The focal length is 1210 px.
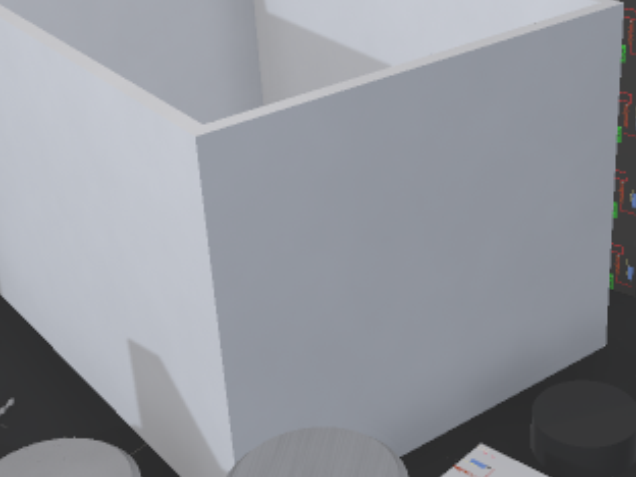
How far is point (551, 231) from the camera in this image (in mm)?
662

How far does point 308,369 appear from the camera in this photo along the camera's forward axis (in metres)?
0.593

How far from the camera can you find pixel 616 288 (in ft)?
2.576

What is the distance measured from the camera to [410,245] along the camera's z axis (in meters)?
0.602

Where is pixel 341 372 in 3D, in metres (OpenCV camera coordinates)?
(0.012, 0.067, 0.606)

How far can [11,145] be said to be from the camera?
0.714 meters

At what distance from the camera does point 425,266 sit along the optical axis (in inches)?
24.13

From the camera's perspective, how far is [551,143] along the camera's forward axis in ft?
2.083

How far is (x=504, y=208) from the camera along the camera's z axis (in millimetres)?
632

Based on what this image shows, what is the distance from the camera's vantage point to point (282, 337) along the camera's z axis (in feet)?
1.885
